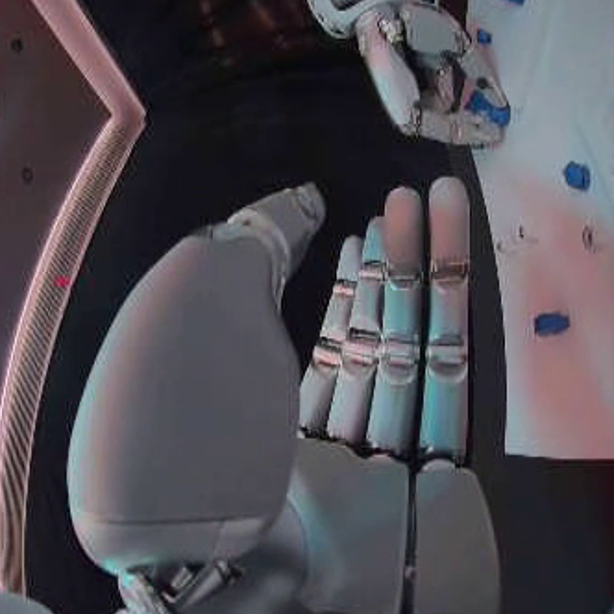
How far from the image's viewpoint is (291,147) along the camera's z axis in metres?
0.891

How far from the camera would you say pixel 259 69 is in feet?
3.542

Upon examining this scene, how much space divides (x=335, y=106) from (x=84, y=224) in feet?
4.725

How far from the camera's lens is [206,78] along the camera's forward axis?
1.168 metres

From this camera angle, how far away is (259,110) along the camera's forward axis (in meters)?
1.015

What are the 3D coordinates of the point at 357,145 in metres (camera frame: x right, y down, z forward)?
(0.190, -0.456, 0.808)

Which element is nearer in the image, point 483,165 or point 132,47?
point 483,165

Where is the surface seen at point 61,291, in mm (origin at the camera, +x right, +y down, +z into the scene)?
(-1295, -49, 914)

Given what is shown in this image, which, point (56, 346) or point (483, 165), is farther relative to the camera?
point (56, 346)

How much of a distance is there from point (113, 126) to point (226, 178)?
112.9cm

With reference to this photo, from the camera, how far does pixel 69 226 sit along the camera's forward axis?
0.951 metres

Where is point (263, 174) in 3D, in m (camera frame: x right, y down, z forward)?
(-0.160, -0.405, 0.887)

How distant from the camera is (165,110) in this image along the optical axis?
134.9 cm

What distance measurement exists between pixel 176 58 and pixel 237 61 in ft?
1.502

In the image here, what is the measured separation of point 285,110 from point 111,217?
109.7 centimetres

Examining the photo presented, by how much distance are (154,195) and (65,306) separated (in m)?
0.733

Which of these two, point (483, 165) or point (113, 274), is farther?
point (113, 274)

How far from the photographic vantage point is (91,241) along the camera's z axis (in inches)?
43.64

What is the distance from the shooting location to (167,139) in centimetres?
119.5

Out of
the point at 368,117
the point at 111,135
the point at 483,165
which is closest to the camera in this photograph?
the point at 483,165

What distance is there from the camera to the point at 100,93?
1.052 metres

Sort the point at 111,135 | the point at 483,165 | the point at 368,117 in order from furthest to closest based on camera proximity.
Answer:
1. the point at 111,135
2. the point at 368,117
3. the point at 483,165

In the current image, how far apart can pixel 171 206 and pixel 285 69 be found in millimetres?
810
